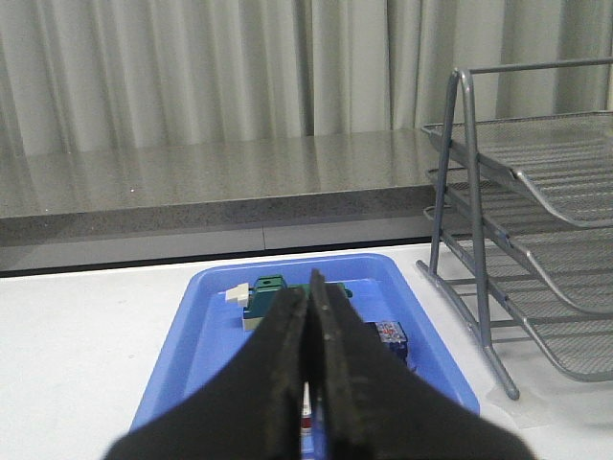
Q1. What's the distance from my viewpoint to the surface at (76, 156)? A rough figure will do.
A1. 1237 mm

Q2. Looking at this photo, what's the depth of the surface at (414, 188)? A rough figure will do.
A2. 720 mm

Q3. Give me the depth of the surface at (578, 223). A rough figure will do.
A3. 340 mm

Q4. I want to know how far the surface at (537, 123) is from the camera. A rough figure will do.
A4. 659 mm

Q5. Determine whether the surface at (251, 194) is positioned at a distance of less than 300 mm from the camera.
A5. No

